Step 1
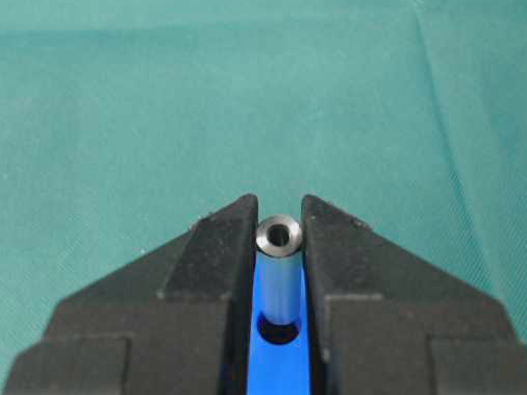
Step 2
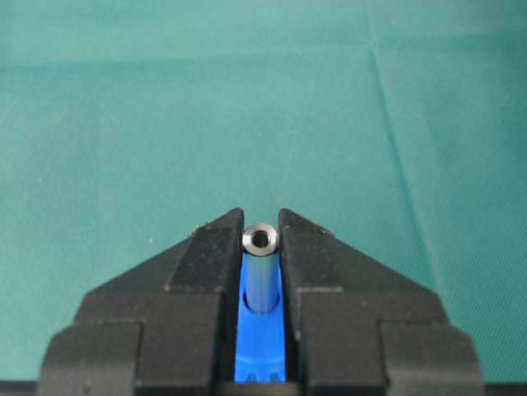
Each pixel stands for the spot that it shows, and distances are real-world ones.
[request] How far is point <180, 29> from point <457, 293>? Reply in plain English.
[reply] About 217 mm, straight-line.
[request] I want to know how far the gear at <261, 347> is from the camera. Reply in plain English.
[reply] It's 195 mm away.
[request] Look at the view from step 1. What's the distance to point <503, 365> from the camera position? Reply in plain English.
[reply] Estimated at 79 mm.
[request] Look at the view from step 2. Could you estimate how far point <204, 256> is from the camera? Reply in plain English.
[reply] Roughly 113 mm.
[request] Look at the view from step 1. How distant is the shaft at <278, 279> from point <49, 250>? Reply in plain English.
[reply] Looks like 143 mm.
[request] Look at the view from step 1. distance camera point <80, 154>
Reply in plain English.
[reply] I'd say 289 mm.
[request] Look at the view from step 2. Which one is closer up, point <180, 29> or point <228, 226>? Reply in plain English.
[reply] Point <228, 226> is closest.
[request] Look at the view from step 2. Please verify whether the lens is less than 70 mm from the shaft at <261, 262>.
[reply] no
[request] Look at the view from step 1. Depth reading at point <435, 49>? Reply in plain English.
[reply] Approximately 314 mm.
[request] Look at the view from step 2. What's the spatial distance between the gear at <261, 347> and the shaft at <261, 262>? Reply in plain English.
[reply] Close to 60 mm.
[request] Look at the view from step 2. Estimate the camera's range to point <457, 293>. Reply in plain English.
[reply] The camera is 253 mm from point <457, 293>.
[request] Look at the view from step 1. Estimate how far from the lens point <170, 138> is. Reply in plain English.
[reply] 293 mm or so.
